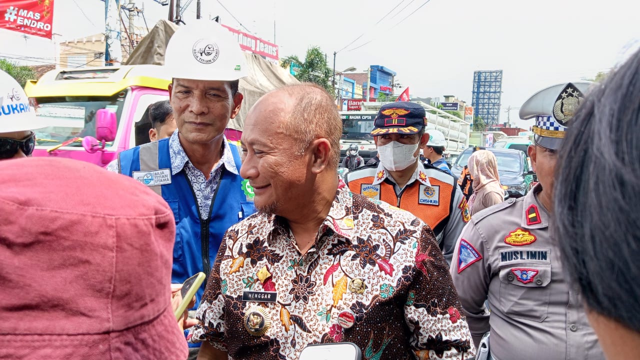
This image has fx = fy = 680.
### How much distance separates the camera from the man wearing face mask at (411, 175), in m?
Roughly 2.85 m.

### Which is nearest the camera out of the white face mask at (397, 155) and the police cap with insignia at (553, 111)?
The police cap with insignia.

### depth from camera for the surface at (336, 232)
Report lengths in m.
Roughly 1.75 m.

### For my depth test, please say which of the surface at (619, 102) and the surface at (230, 279) is the farther object.
The surface at (230, 279).

### Work out how far the surface at (302, 103) is from the camera's viewpoint. Report lengths in m.
Roughly 1.77 m.

